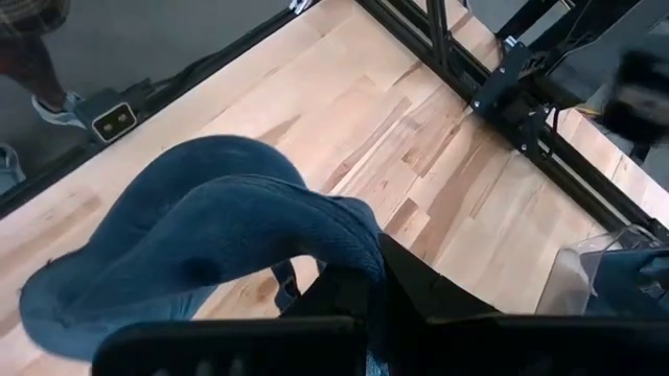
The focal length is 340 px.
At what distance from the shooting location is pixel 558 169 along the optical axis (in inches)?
22.82

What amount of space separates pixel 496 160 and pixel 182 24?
1.721 ft

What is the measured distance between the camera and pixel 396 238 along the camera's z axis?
46.6 centimetres

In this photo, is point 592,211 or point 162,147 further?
point 592,211

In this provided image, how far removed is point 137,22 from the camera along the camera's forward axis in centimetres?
47.8

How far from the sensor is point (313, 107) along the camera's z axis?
0.496 m

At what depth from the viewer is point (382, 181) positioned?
489mm

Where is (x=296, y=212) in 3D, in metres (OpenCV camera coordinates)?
(-0.012, 0.006, 0.093)

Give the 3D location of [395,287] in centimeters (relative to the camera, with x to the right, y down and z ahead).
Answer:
(1.2, 2.2, 7.5)

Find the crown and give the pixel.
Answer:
(199,240)

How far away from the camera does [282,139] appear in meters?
0.465

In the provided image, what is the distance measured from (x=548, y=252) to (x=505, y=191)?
0.115 metres

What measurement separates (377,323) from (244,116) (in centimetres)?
42.0

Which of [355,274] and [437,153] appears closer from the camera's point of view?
[355,274]

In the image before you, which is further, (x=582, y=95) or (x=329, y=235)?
(x=582, y=95)

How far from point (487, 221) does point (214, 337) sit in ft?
1.771

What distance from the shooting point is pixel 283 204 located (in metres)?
0.094

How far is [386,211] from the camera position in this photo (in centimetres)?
47.5
